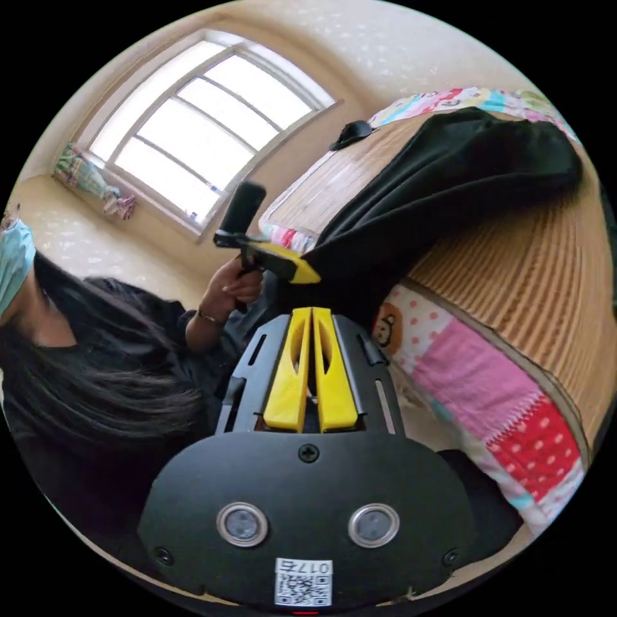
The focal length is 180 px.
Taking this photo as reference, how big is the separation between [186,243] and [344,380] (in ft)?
6.400

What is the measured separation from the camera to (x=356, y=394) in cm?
6.7

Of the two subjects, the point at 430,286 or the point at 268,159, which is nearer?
the point at 430,286

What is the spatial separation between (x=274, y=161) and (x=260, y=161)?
131mm

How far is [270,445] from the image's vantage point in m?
0.046

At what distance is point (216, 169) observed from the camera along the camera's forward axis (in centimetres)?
126.0

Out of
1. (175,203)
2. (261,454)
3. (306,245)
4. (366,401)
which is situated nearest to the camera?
(261,454)

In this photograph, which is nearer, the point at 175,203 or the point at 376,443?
the point at 376,443

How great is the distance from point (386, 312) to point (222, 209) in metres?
1.782

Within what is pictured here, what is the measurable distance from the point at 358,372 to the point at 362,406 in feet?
0.054

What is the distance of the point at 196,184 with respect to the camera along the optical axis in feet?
4.143

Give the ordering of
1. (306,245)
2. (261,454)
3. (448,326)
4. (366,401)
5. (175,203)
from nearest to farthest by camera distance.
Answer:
(261,454) < (366,401) < (448,326) < (306,245) < (175,203)

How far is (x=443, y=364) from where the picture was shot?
6.69 inches

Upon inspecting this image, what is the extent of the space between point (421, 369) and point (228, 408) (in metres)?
0.221

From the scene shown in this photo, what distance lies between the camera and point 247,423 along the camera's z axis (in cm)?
5.6

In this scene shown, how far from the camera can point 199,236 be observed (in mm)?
1432

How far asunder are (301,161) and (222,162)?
0.767 metres

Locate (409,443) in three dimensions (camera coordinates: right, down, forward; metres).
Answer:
(0.033, 0.042, 0.044)

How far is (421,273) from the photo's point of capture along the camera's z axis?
220 mm

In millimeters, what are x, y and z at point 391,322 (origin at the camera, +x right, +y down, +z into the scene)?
(116, 11, 241)

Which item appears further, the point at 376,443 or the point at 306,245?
the point at 306,245

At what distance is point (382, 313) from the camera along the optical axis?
25.4 cm

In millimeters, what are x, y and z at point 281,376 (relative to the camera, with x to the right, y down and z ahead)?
(-12, 26, 74)
